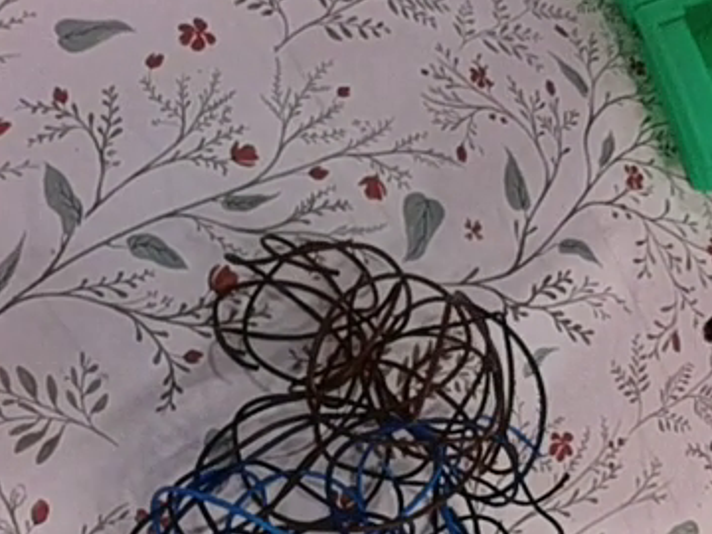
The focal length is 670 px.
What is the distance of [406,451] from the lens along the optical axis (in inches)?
9.64

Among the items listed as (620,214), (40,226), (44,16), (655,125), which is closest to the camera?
(40,226)

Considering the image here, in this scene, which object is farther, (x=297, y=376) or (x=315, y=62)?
(x=315, y=62)

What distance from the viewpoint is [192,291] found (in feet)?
0.77

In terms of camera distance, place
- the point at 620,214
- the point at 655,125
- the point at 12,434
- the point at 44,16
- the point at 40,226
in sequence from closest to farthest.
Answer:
the point at 12,434 < the point at 40,226 < the point at 44,16 < the point at 620,214 < the point at 655,125

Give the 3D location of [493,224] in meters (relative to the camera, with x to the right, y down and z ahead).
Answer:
(0.062, -0.019, 0.300)

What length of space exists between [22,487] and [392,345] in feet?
0.48

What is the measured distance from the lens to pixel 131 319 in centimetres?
22.3

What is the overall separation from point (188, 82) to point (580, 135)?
0.676ft

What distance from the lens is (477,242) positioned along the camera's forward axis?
293 millimetres

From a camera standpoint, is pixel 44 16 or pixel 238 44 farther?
pixel 238 44

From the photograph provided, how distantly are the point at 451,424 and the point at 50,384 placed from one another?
0.15 meters

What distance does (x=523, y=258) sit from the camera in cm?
30.1

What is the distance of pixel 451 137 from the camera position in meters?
0.31

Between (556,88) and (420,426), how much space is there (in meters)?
0.21

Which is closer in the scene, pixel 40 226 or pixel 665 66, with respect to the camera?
pixel 40 226

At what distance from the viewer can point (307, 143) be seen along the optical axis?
27.5 centimetres

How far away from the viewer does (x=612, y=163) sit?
13.81 inches

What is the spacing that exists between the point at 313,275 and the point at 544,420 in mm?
115

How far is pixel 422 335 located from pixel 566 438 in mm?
93

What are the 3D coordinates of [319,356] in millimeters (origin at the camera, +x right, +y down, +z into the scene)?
(-13, 33, 246)

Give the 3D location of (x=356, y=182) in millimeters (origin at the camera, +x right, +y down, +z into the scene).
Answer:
(0, -35, 278)

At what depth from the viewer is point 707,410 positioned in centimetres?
32.4
